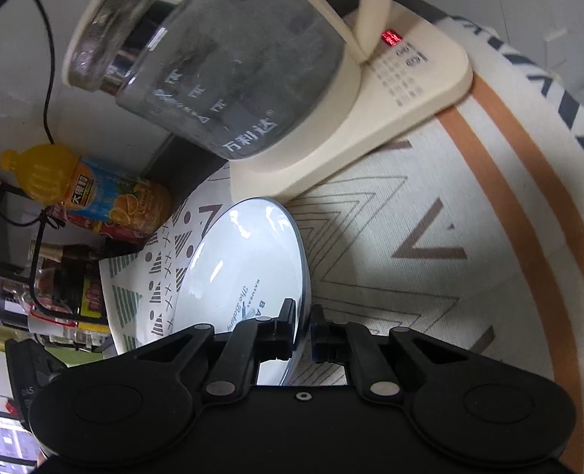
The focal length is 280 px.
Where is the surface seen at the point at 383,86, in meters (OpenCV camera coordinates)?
(0.061, -0.103, 0.164)

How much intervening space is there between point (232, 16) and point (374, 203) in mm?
140

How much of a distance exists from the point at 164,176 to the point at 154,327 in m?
0.217

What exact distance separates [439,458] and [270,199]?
0.177 metres

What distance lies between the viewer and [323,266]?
0.187 metres

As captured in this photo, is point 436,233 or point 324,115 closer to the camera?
point 436,233

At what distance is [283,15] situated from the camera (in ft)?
0.379

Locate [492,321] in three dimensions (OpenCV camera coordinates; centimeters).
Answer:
(10.1, 4.3, 11.1)

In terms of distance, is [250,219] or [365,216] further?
[250,219]

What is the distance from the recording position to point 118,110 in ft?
0.964

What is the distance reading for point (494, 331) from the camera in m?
0.108

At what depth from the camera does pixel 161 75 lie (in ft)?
0.377

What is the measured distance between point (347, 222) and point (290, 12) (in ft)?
0.451

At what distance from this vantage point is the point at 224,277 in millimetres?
211

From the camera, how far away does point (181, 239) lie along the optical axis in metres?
0.334

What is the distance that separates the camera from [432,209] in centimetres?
14.9

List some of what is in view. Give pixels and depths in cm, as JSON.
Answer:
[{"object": "orange juice bottle", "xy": [92, 188], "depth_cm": 29.7}]

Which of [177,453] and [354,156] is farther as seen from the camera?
[354,156]
